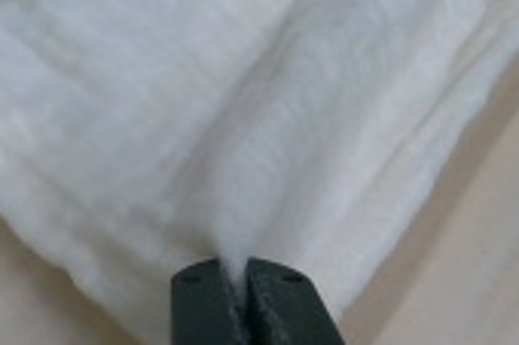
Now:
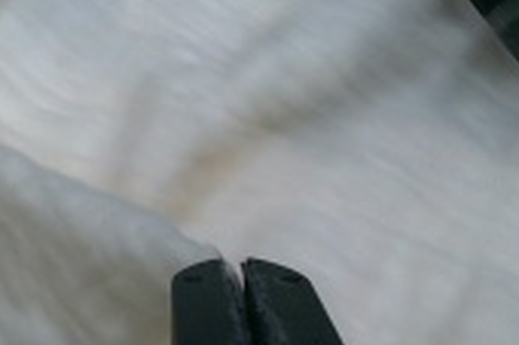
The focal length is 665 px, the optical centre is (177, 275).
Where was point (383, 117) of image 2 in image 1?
out of view
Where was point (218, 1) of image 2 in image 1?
out of view
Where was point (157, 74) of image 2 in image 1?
out of view
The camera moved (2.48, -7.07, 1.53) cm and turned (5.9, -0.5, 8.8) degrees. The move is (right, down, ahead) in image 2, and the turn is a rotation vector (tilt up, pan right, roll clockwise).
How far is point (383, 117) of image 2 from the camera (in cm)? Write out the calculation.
Same point in image 1: out of view, so can't triangulate
Estimated depth ~ 20.2 cm
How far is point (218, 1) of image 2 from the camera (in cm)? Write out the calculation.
Same point in image 1: out of view, so can't triangulate
Estimated depth ~ 23.0 cm
